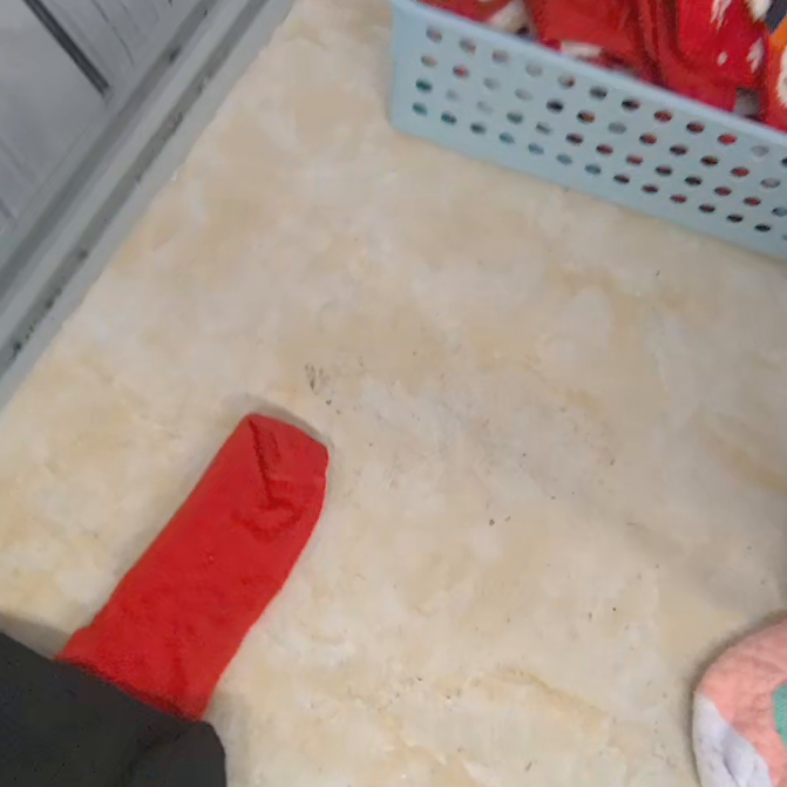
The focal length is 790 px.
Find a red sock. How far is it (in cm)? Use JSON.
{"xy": [209, 564], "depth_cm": 32.6}
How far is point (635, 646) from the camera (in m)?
0.351
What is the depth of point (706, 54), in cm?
34.2
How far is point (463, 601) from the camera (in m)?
0.347
